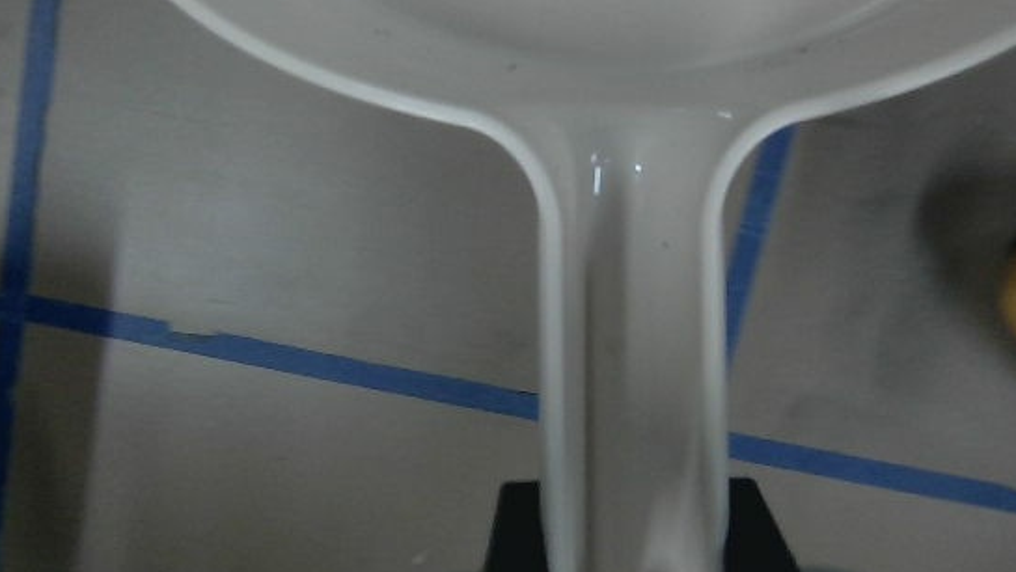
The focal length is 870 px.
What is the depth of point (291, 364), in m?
0.302
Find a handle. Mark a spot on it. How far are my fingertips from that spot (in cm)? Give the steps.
Where the fingertips would meet: at (629, 536), depth ≈ 16.0 cm
Handle: at (632, 375), depth ≈ 13.4 cm
Ahead = object depth - fingertip depth = 13.4 - 16.0 = -2.6 cm
Right of the fingertips ≈ -0.1 cm
Down from the fingertips ≈ -3.4 cm
Straight-line distance = sqrt(ahead^2 + right^2 + down^2) = sqrt((-2.6)^2 + (-0.1)^2 + (-3.4)^2) = 4.3 cm
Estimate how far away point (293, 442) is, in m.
0.308
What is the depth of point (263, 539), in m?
0.315
